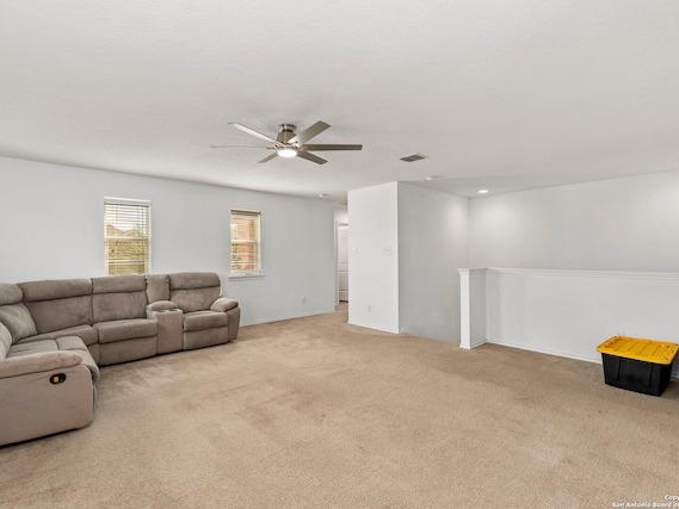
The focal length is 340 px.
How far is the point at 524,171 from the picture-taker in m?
4.97

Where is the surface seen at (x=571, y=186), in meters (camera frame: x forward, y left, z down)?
(5.94, -3.98, -1.17)

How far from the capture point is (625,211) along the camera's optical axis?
5380mm

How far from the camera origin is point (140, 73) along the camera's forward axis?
217 centimetres

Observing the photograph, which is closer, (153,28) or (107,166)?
(153,28)

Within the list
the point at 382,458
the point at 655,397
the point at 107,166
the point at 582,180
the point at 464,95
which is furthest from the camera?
the point at 582,180

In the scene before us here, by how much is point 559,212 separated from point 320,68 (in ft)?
18.5

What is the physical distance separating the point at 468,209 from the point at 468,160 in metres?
3.21

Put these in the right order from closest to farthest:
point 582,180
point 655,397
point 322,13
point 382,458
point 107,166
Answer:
1. point 322,13
2. point 382,458
3. point 655,397
4. point 107,166
5. point 582,180

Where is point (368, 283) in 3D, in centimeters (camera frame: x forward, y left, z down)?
(598, -50, 50)

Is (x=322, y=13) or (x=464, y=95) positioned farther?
(x=464, y=95)

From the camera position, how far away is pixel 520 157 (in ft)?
14.1

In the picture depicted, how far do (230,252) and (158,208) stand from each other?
1.37 metres

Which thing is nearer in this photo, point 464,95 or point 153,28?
point 153,28

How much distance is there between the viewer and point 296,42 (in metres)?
1.88

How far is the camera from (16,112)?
2755mm

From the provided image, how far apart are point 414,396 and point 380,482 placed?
123cm

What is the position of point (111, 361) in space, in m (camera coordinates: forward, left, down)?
(3.93, 2.68, 1.26)

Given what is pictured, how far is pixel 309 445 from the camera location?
89.8 inches

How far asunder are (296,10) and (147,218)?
14.6ft

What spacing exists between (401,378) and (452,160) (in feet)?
8.93

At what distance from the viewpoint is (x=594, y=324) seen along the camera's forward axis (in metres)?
4.14

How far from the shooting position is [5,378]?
2261 mm
